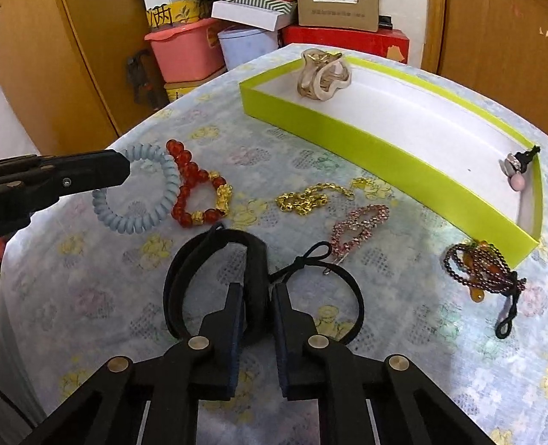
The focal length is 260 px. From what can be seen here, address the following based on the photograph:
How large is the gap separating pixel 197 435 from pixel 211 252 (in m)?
0.102

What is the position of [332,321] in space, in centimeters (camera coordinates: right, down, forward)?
(2.9, 4.8, 12.1)

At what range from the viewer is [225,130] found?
23.2cm

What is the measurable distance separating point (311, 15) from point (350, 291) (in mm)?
817

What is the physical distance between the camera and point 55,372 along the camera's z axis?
0.099 m

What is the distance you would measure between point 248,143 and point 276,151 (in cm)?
2.9

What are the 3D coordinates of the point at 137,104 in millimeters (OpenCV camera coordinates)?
(-460, -407, 742)

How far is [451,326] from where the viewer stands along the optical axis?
0.360 ft

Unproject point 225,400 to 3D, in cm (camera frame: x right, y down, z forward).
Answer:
(-1.4, 5.4, 6.5)

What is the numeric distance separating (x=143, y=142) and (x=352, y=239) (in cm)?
22.1

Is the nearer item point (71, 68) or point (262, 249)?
point (262, 249)

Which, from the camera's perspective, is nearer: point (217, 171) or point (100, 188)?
point (100, 188)

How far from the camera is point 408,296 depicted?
12.4cm

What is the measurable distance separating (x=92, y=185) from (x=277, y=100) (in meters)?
0.159

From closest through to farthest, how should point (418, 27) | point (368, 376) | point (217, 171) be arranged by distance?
point (368, 376) → point (217, 171) → point (418, 27)

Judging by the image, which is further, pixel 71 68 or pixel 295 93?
pixel 71 68

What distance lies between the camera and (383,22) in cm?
64.0

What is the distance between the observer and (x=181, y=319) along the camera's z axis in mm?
124

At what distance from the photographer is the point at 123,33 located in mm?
565

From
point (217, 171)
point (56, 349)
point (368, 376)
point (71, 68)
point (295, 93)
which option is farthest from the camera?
point (71, 68)

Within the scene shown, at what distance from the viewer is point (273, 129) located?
0.227 meters

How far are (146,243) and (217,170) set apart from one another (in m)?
0.077

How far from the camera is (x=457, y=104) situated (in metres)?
0.206
